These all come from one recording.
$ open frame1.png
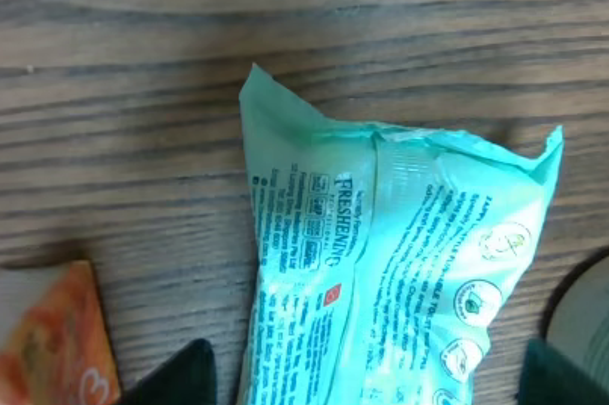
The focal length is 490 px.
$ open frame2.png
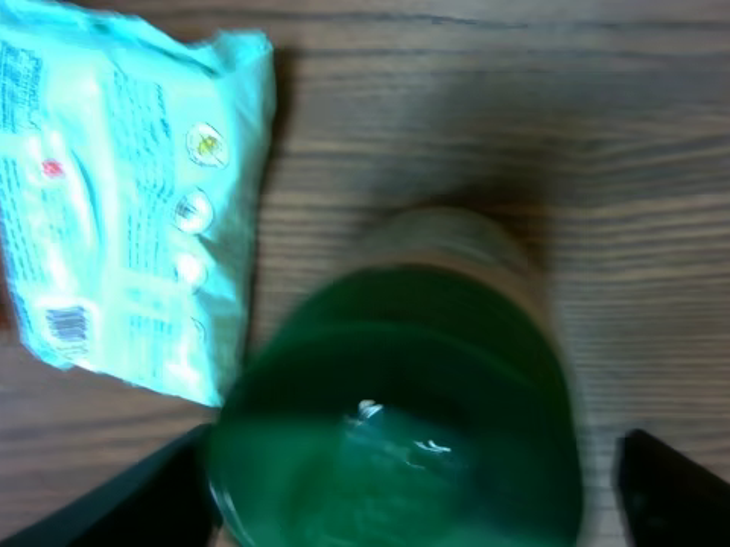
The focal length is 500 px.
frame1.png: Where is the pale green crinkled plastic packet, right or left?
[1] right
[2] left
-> [1] right
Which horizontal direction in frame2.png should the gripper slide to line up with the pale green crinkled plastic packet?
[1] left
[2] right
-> [1] left
